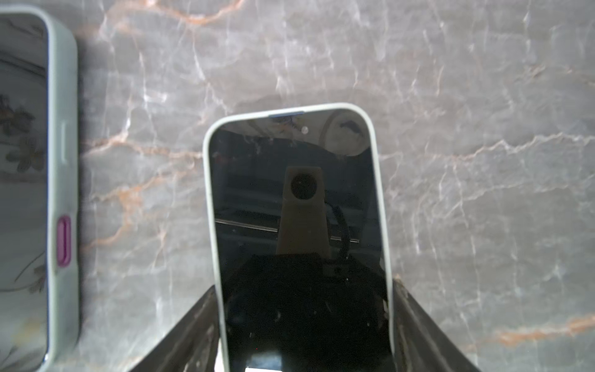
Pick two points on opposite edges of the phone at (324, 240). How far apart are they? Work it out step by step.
Actual span ≈ 7.5 cm
Opposite edges: (212, 251), (386, 234)
Span in pixels = √((386 - 212)² + (251 - 234)²) = 175 px
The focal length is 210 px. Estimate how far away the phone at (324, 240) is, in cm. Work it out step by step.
Depth = focal length × actual span / span in pixels = 210 × 7.5 / 175 = 9.0 cm
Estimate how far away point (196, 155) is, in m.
0.10
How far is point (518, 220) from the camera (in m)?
0.10
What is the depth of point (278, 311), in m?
0.09
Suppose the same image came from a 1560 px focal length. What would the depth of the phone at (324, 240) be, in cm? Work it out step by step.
Depth = focal length × actual span / span in pixels = 1560 × 7.5 / 175 = 66.9 cm
